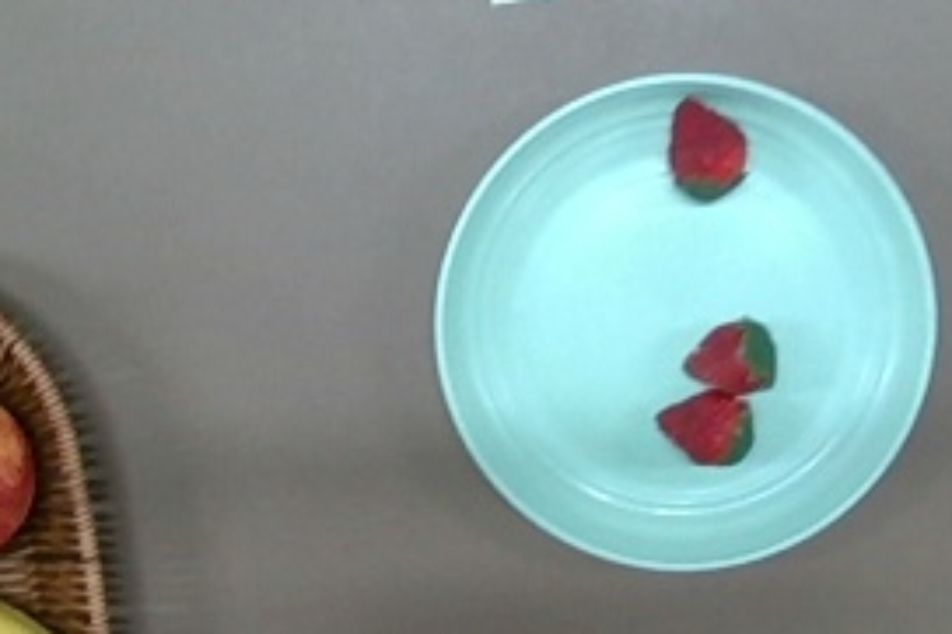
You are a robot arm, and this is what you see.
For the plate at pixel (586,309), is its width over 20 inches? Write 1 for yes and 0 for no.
0

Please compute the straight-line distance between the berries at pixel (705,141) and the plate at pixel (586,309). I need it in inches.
My estimate is 3.3 inches.

